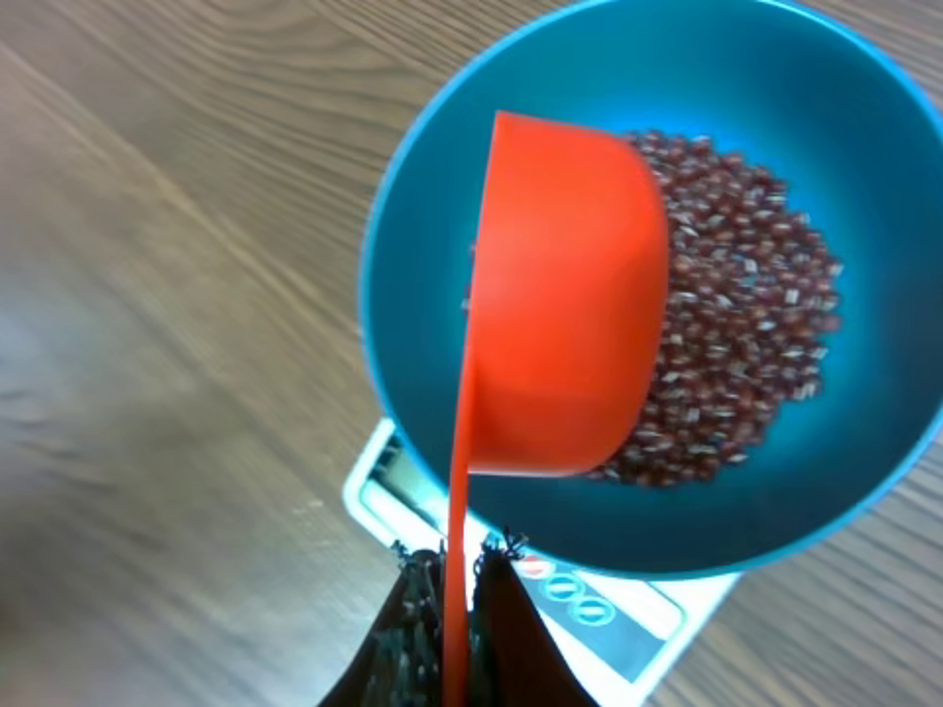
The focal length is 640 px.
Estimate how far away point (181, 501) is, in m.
0.34
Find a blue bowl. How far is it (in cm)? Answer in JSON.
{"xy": [922, 374], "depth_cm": 16.2}
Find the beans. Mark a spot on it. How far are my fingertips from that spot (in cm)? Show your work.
Where the fingertips would meet: pixel (472, 584), depth ≈ 9.5 cm
Beans: pixel (745, 295), depth ≈ 21.4 cm
Ahead = object depth - fingertip depth = 21.4 - 9.5 = 11.9 cm
Right of the fingertips ≈ 9.1 cm
Down from the fingertips ≈ -5.3 cm
Straight-line distance = sqrt(ahead^2 + right^2 + down^2) = sqrt(11.9^2 + 9.1^2 + (-5.3)^2) = 15.9 cm
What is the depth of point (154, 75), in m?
0.38
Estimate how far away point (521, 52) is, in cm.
19.7
